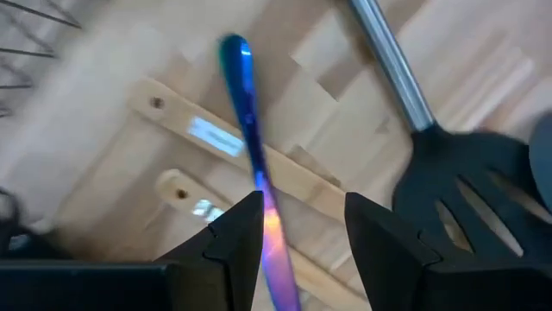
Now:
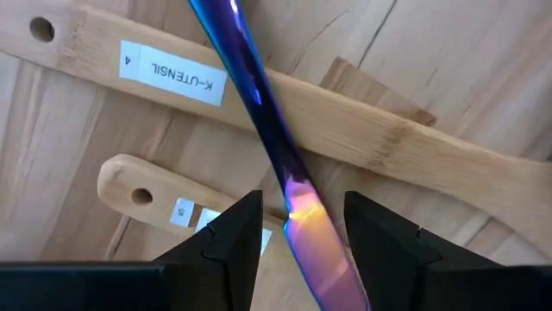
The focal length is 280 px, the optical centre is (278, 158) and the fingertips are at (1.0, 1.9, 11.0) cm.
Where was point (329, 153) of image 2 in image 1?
[287, 191]
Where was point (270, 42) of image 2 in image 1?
[267, 130]
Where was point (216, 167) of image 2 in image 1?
[225, 187]
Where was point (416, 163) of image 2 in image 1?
[328, 204]
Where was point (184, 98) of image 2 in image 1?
[218, 149]
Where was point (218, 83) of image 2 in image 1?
[238, 146]
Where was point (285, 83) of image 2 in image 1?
[270, 151]
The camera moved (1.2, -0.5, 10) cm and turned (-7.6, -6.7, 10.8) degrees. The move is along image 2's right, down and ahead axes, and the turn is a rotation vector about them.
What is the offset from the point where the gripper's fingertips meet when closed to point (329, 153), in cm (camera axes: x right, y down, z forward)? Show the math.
Same point in image 1: (287, 191)
Lens distortion: small
Without the rotation = (287, 191) rotated by (7.6, 6.7, -10.8) degrees = (322, 149)
Shift in x = 322 − 329 = -7 px, too small to triangulate
Depth by eye ≈ 11.0 cm
Right of the camera = (x − centre x) × depth / focal length = (329 − 278) × 11.0 / 280 = 2.0 cm
Down from the camera = (y − centre y) × depth / focal length = (153 − 158) × 11.0 / 280 = -0.2 cm
From the fingertips = (right, down, depth) − fingertips = (2.0, -0.2, 11.0) − (1.0, 1.9, 11.0) = (1.0, -2.1, 0.0) cm
Between the fingers? no
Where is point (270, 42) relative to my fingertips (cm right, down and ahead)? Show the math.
Same point in image 1: (267, 130)
Lens distortion: small
Without the rotation = (267, 130) rotated by (7.6, 6.7, -10.8) degrees = (291, 91)
Shift in y = 91 − 42 = 49 px
Pixels from centre = 91 − 158 = -67 px
Depth = (focal length × move down − pixels from centre × move ahead) / shift = (280 × (-0.5) − (-67) × 10) / 49 = (-140 − (-670)) / 49 = 530 / 49 = 10.8 cm
Right of the camera = (x − centre x) × depth / focal length = (270 − 278) × 10.8 / 280 = -0.3 cm
Down from the camera = (y − centre y) × depth / focal length = (42 − 158) × 10.8 / 280 = -4.5 cm
From the fingertips = (right, down, depth) − fingertips = (-0.3, -4.5, 10.8) − (1.0, 1.9, 11.0) = (-1.3, -6.4, -0.2) cm
Between the fingers? no
